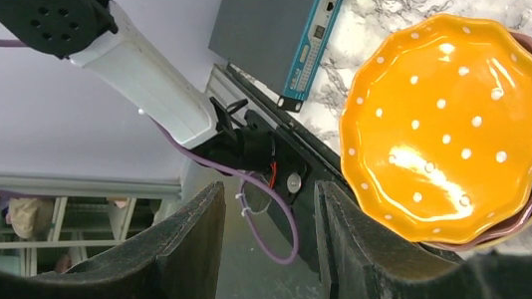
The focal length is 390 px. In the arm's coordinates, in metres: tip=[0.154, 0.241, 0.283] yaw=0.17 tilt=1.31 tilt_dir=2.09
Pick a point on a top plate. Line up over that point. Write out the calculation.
Top plate: pixel (446, 129)
Spot straight below the gripper: (516, 212)
Offset right in the image ≈ -0.048 m
Offset up in the image ≈ 0.075 m
Image right, in the arm's axes = (cos(yaw), sin(yaw)) = (cos(0.17), sin(0.17)) = (0.986, 0.169)
Image up, in the arm's axes = (-sin(yaw), cos(yaw)) = (-0.169, 0.986)
Move = offset right × image right + offset up × image up = -0.048 × (0.986, 0.169) + 0.075 × (-0.169, 0.986) = (-0.060, 0.066) m
Target = tip + move = (0.154, 0.241) + (-0.060, 0.066) = (0.094, 0.307) m
Distance to move = √((-0.060)² + 0.066²) = 0.089 m
Lined up to begin with (within 0.02 m)? 0.089 ≥ 0.02, so no
